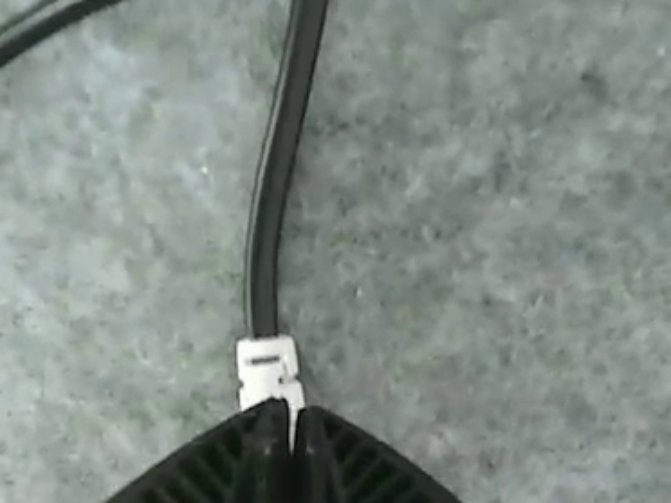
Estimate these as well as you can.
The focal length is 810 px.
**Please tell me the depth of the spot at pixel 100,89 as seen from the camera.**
About 129 mm.

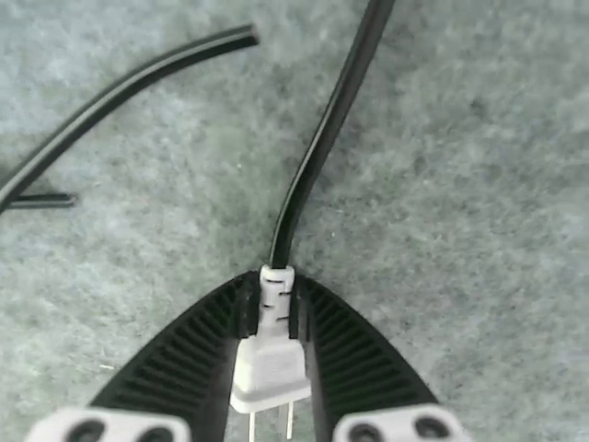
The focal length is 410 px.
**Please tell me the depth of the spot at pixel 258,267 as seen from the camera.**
About 119 mm.

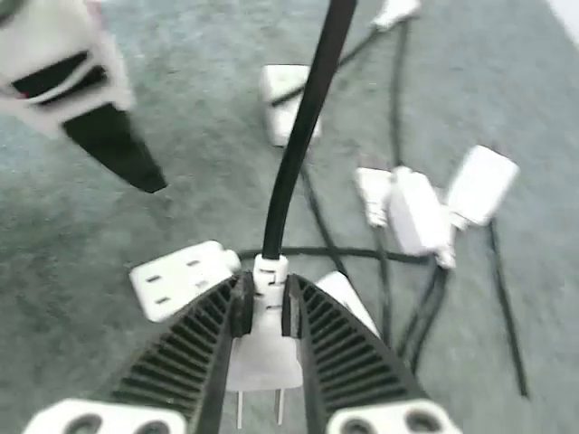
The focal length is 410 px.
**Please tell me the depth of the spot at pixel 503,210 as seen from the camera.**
About 305 mm.

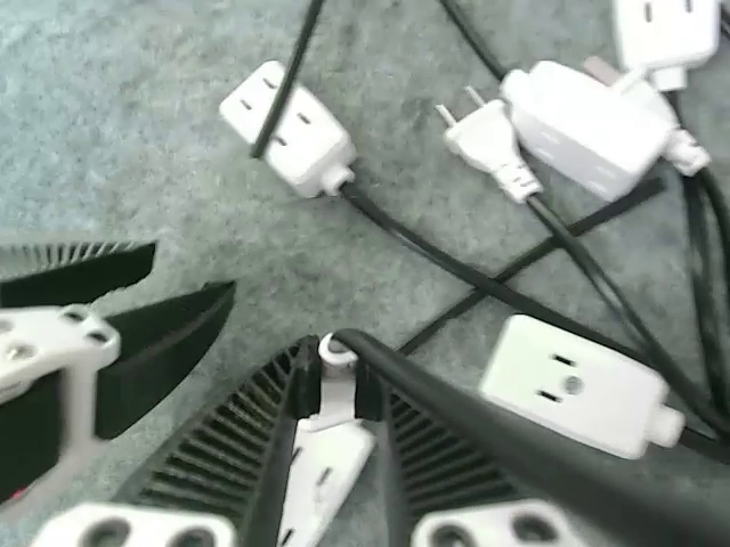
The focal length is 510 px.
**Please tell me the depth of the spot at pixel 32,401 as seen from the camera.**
About 110 mm.

